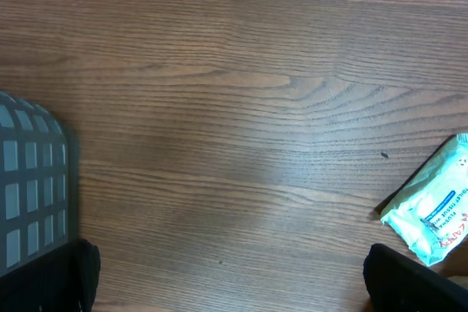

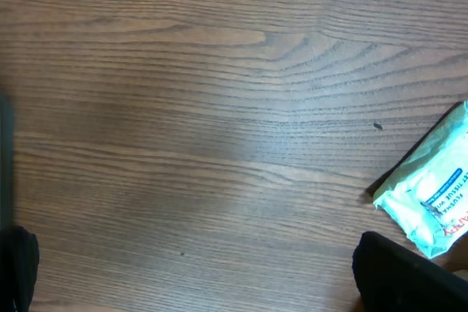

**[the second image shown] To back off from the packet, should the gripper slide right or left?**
left

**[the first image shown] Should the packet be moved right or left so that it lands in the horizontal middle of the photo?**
left

